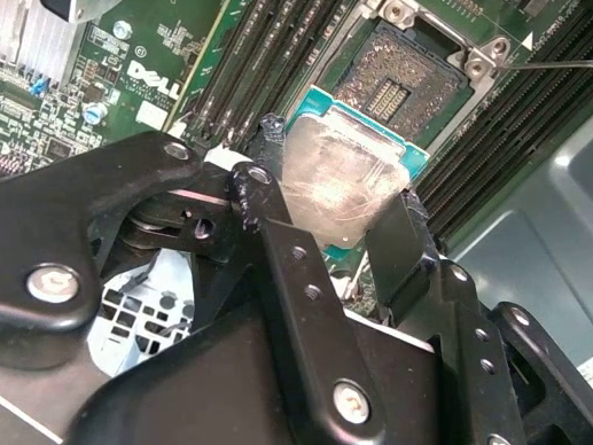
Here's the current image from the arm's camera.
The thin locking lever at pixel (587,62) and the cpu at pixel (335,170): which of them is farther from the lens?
The thin locking lever is further.

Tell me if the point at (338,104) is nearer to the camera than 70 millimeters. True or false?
false

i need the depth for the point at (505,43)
That's 198 millimeters.

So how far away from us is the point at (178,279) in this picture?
The depth is 311 millimeters.

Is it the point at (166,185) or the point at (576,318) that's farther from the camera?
The point at (576,318) is farther.

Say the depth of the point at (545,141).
224 millimeters.

